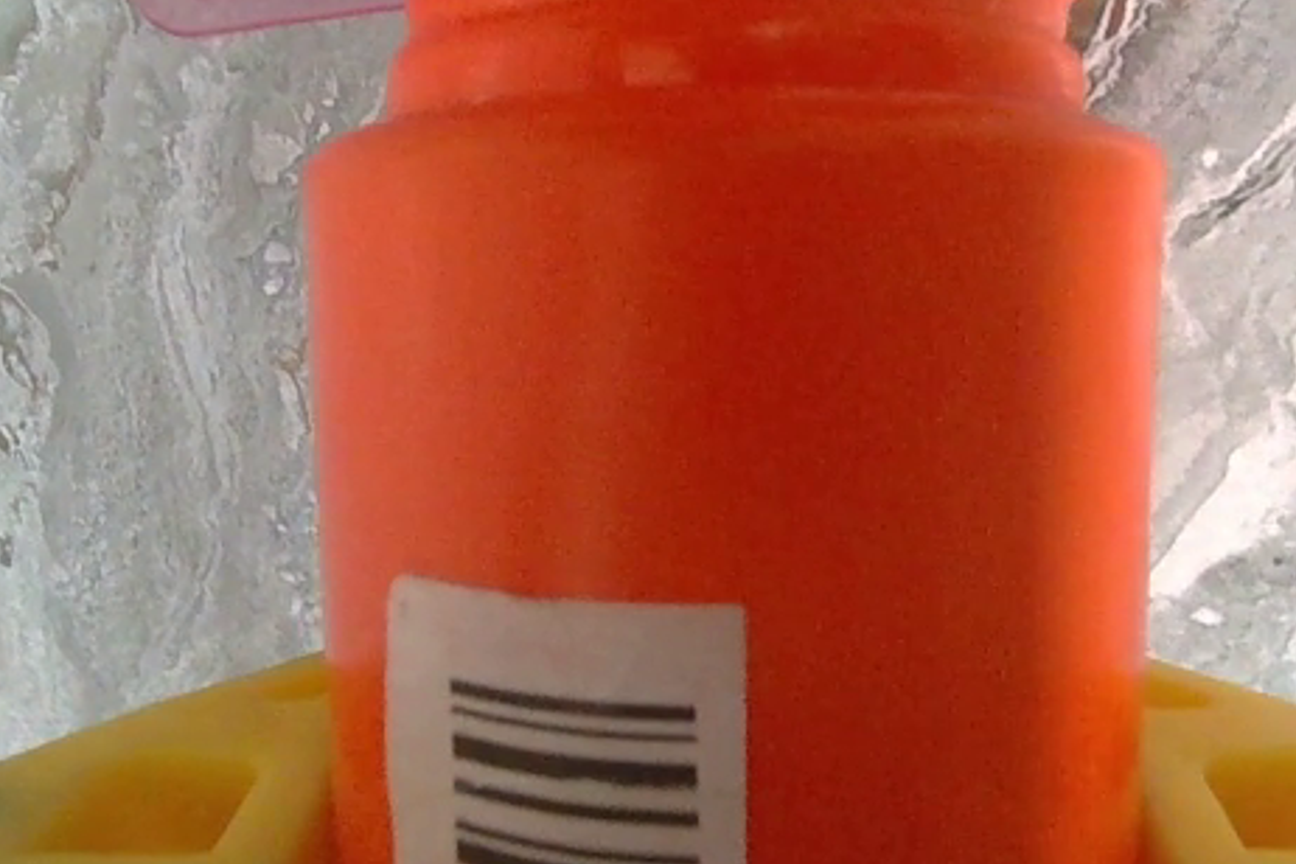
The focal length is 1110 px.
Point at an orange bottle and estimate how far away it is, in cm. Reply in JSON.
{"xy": [736, 245], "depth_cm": 5.3}
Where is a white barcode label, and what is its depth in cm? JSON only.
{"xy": [568, 736], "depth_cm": 5.5}
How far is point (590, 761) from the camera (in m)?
0.055
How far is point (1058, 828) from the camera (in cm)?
6.0
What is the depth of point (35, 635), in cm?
24.5
